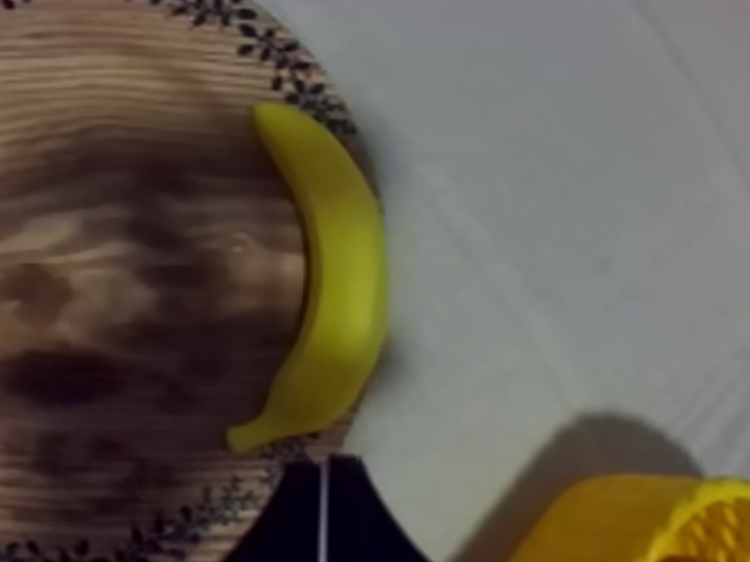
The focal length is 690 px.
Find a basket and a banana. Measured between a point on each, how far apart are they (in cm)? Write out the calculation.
Basket: pixel (587, 552), depth ~ 26.2 cm
Banana: pixel (335, 281), depth ~ 27.0 cm
Offset in the image plane ~ 15.3 cm
Depth offset = 27.0 - 26.2 = 0.8 cm
Straight-line distance = sqrt(offset in the image plane**2 + depth offset**2) = sqrt(15.3**2 + 0.8**2) = 15.3 cm
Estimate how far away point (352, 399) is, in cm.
28.1
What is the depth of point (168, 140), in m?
0.290
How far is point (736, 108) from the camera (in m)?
0.384
